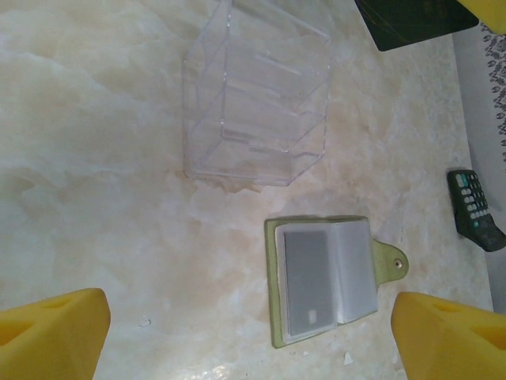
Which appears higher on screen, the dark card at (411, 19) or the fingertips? the dark card at (411, 19)
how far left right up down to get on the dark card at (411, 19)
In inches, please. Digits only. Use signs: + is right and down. 3.6, -3.3
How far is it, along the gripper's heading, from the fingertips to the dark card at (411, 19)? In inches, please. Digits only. 5.2
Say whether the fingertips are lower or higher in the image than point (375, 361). higher
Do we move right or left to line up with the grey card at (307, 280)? right
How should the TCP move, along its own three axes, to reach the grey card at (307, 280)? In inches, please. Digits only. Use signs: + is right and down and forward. 2.0, 4.7, 5.7
